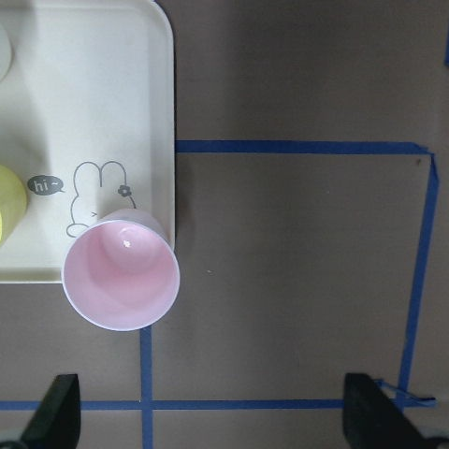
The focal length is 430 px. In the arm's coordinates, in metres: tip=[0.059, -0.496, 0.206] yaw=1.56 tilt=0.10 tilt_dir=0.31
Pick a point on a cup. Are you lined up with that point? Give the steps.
Cup: pixel (120, 271)
Spot straight below the gripper: (189, 242)
Gap right in the picture ≈ -0.060 m
Gap up in the picture ≈ -0.023 m
Picture right, in the arm's axes = (cos(yaw), sin(yaw)) = (cos(1.56), sin(1.56)) = (0.011, 1.000)
Picture up, in the arm's axes = (-sin(yaw), cos(yaw)) = (-1.000, 0.011)
Move = gap right * picture right + gap up * picture up = -0.060 * (0.011, 1.000) + (-0.023) * (-1.000, 0.011) = (0.022, -0.060) m
New position = tip + move = (0.059, -0.496) + (0.022, -0.060) = (0.081, -0.556) m
Length of the move = sqrt(0.022^2 + (-0.060)^2) = 0.064 m
Lined up (within 0.02 m)? 0.064 >= 0.02, so no
